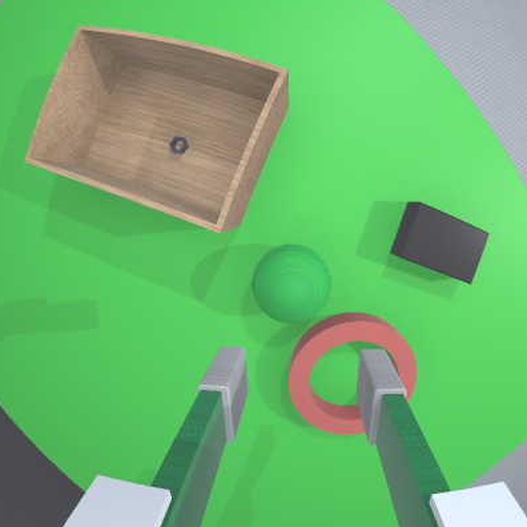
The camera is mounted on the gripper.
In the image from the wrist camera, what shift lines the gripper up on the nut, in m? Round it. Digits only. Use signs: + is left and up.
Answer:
[0.10, 0.12]
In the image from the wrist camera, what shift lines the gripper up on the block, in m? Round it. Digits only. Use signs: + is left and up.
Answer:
[-0.10, 0.04]
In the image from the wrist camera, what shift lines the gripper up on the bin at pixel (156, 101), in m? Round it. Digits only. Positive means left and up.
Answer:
[0.12, 0.16]
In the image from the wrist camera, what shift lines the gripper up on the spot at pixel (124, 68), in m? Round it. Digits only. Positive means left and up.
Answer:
[0.15, 0.19]
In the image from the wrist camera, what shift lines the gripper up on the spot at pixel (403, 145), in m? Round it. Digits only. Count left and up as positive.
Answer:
[-0.08, 0.12]
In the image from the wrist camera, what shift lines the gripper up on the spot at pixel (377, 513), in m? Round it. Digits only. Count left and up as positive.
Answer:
[-0.09, -0.28]
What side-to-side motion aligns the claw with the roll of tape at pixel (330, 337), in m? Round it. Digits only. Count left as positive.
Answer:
-0.02
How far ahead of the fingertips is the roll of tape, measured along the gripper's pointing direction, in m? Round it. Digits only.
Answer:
0.12
